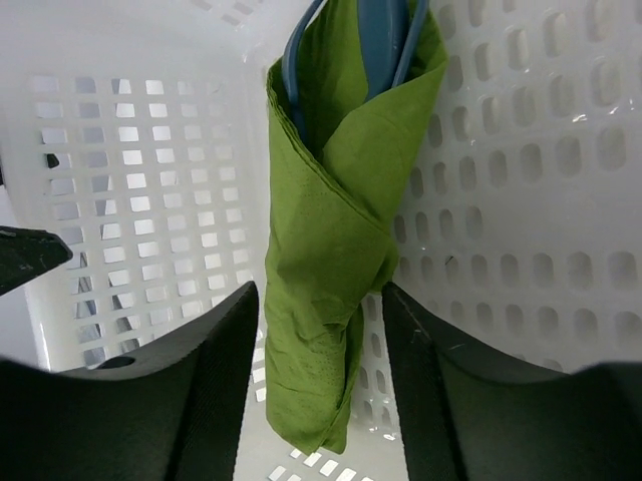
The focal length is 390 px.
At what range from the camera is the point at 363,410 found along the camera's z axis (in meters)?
0.188

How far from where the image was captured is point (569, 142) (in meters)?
0.112

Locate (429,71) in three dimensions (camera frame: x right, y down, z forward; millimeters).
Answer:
(31, -48, 115)

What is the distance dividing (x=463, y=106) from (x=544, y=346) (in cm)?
8.3

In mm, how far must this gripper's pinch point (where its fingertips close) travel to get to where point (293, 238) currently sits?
19

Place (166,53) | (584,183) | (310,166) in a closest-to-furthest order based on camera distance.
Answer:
(584,183), (310,166), (166,53)

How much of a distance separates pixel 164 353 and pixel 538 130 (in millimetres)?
118

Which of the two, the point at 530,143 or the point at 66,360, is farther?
the point at 66,360

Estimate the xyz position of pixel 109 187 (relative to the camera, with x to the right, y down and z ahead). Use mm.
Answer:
(-89, -21, 166)

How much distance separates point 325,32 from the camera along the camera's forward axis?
0.483 feet

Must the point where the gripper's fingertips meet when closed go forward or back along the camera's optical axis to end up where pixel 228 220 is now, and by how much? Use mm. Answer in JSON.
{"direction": "forward", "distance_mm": 47}

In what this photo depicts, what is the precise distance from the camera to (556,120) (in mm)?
113

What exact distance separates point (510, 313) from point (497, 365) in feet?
0.213

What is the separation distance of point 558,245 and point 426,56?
0.069 metres

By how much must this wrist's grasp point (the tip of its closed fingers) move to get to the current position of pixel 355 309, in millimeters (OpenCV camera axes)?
(14, 10, 0)

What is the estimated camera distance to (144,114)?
0.174 meters

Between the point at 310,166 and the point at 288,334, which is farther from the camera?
the point at 288,334

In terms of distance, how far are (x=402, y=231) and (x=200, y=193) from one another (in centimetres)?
9.7

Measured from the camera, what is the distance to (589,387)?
3.9cm

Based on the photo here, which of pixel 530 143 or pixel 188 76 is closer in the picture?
pixel 530 143

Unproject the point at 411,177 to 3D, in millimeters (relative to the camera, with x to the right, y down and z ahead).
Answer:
(34, -23, 150)

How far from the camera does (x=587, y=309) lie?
11.5cm

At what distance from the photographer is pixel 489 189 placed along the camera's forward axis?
130mm

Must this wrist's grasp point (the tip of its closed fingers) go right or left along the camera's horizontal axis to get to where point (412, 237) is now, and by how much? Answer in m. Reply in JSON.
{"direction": "right", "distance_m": 0.036}

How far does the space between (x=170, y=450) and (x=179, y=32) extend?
17.7 cm

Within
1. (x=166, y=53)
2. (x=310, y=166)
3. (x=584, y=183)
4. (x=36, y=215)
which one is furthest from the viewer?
(x=166, y=53)

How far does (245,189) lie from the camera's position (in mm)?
201
